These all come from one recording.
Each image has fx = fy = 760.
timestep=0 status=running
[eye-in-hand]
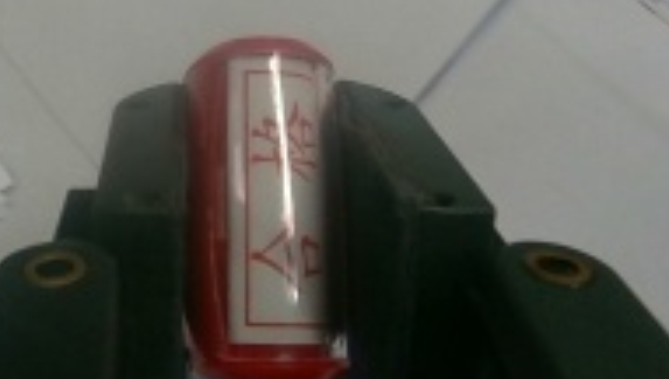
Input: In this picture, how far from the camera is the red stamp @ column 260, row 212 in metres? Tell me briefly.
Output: I'd say 0.089m.
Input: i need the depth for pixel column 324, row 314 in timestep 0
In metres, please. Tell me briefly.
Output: Somewhere near 0.089m.
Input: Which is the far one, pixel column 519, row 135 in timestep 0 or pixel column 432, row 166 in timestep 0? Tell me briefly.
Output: My answer is pixel column 519, row 135 in timestep 0.
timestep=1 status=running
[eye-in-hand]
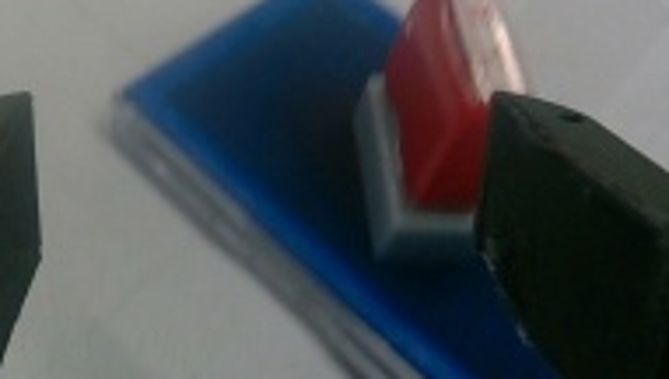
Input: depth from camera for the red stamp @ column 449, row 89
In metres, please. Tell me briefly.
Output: It's 0.156m away.
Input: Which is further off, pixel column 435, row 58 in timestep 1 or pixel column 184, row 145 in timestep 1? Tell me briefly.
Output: Pixel column 184, row 145 in timestep 1 is further.
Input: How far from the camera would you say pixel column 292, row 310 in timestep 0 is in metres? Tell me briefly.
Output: It's about 0.088m away.
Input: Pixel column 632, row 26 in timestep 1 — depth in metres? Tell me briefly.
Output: 0.233m, roughly.
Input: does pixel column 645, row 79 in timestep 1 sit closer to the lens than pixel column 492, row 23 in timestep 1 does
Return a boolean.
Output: false
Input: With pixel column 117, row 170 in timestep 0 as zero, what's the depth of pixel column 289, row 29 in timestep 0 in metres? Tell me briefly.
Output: 0.177m.
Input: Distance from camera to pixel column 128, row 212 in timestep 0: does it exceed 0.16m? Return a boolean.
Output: false
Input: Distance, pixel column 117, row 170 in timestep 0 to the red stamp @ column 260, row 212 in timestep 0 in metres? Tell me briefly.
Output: I get 0.018m.
